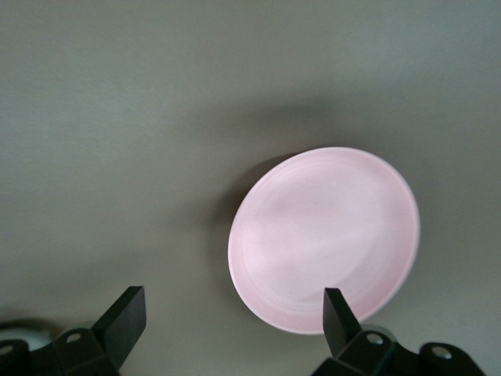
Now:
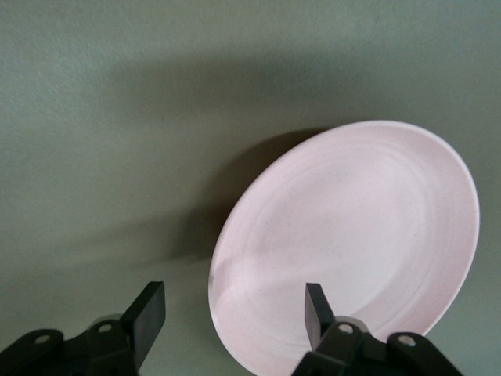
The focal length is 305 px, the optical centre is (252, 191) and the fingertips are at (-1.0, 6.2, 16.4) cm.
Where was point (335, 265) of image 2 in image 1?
[317, 246]
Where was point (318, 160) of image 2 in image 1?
[299, 173]
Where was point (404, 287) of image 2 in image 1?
[372, 264]
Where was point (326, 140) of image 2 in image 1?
[302, 159]
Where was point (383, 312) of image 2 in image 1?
[357, 284]
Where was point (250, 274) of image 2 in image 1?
[257, 250]
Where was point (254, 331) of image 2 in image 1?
[262, 292]
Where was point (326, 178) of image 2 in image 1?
[305, 184]
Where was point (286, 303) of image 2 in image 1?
[282, 273]
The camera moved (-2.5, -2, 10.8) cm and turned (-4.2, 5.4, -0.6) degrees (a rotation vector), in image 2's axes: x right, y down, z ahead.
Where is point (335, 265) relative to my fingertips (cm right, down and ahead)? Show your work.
Match in image 1: (317, 246)
Lens distortion: small
Corrected for the turn = (317, 246) rotated by (4.2, -5.4, 0.6) degrees = (286, 223)
Shift in x = 286 - 335 = -49 px
Pixels from centre = 286 - 252 = 34 px
Depth = (focal length * move right - pixels from centre * move ahead) / shift = (305 * (-2.5) - 34 * 10.8) / (-49) = (-762.5 - 367.2) / (-49) = -1129.7 / (-49) = 23.1 cm
Right of the camera = (x - centre x) * depth / focal length = (335 - 252) * 23.1 / 305 = 6.3 cm
Down from the camera = (y - centre y) * depth / focal length = (265 - 191) * 23.1 / 305 = 5.6 cm
Offset = (right, down, depth) - fingertips = (6.3, 5.6, 23.1) - (-1.0, 6.2, 16.4) = (7.3, -0.6, 6.7) cm
Between the fingers? no
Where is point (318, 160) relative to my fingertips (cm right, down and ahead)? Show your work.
Match in image 1: (299, 173)
Lens distortion: small
Corrected for the turn = (299, 173) rotated by (4.2, -5.4, 0.6) degrees = (270, 151)
Shift in x = 270 - 318 = -48 px
Pixels from centre = 270 - 252 = 18 px
Depth = (focal length * move right - pixels from centre * move ahead) / shift = (305 * (-2.5) - 18 * 10.8) / (-48) = (-762.5 - 194.4) / (-48) = -956.9 / (-48) = 19.9 cm
Right of the camera = (x - centre x) * depth / focal length = (318 - 252) * 19.9 / 305 = 4.3 cm
Down from the camera = (y - centre y) * depth / focal length = (160 - 191) * 19.9 / 305 = -2.0 cm
Offset = (right, down, depth) - fingertips = (4.3, -2.0, 19.9) - (-1.0, 6.2, 16.4) = (5.3, -8.2, 3.5) cm
Between the fingers? no
